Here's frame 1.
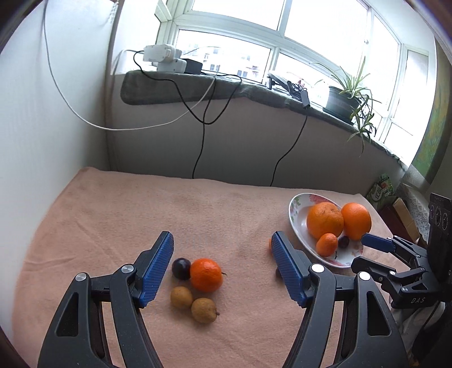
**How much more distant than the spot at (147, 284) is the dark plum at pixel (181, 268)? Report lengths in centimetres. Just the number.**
11.1

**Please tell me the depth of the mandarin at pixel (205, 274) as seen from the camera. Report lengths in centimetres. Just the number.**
16.4

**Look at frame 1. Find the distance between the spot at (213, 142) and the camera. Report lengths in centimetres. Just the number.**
44.0

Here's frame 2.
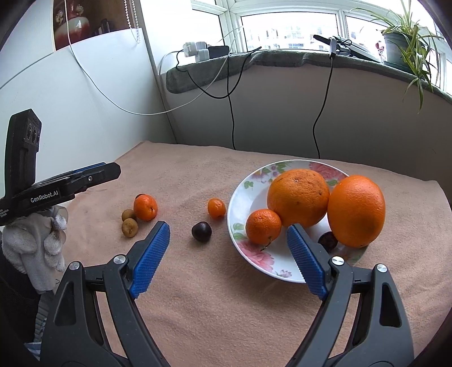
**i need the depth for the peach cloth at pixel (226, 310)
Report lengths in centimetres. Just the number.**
13.4

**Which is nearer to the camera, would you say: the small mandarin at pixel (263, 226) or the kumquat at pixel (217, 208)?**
small mandarin

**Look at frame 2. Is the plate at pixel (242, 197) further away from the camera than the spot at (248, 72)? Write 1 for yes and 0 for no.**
0

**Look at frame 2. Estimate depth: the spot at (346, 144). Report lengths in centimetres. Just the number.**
36.2

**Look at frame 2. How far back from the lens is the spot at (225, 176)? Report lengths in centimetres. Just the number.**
29.9

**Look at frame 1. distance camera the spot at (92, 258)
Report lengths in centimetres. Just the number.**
16.3

